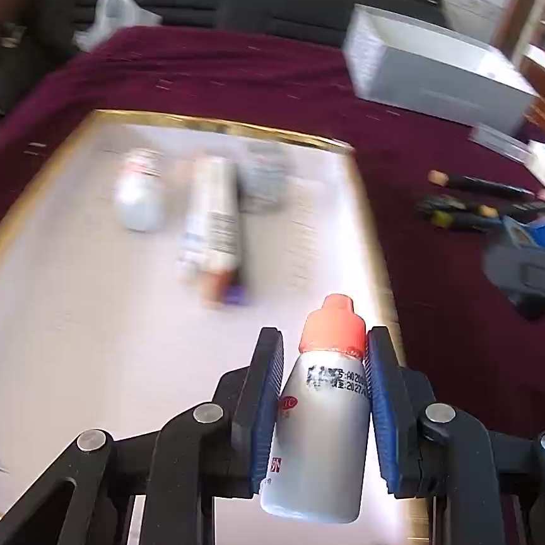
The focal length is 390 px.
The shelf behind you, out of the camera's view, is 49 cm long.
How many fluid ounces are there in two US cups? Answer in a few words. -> 16 fluid ounces
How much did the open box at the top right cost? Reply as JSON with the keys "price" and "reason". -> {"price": null, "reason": "The photo doesn't show what the box cost."}
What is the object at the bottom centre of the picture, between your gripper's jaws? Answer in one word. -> Bottle
I'd like to know the width of the orange cap at pixel column 334, row 331. In cm, please. Just the number. -> 1.8
What is the true 3D distance from the orange cap at pixel column 334, row 331 to the object at pixel column 212, row 220? In cm, please. Just the number. -> 14.7
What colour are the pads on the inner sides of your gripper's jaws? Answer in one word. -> Blue
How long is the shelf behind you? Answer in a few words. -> 49 cm
Is it the orange cap at pixel column 334, row 331 or the small box at pixel column 266, row 182 that's farther from the camera? -> small box
